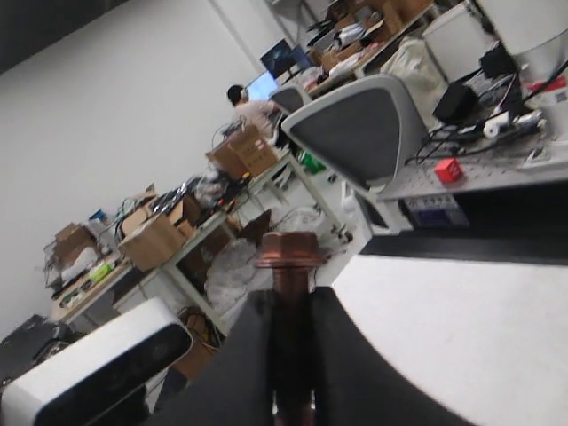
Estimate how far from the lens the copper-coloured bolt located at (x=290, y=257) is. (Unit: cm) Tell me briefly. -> Somewhere near 10.3 cm.
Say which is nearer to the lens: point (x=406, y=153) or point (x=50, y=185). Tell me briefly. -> Point (x=406, y=153) is closest.
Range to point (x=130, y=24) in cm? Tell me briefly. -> Depth: 337.6 cm.
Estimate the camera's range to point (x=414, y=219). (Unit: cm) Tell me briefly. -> About 84.8 cm from the camera.
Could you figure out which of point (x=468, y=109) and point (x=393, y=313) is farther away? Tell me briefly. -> point (x=468, y=109)
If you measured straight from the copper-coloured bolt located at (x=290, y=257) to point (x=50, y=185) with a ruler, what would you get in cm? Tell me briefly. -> My estimate is 346.0 cm.
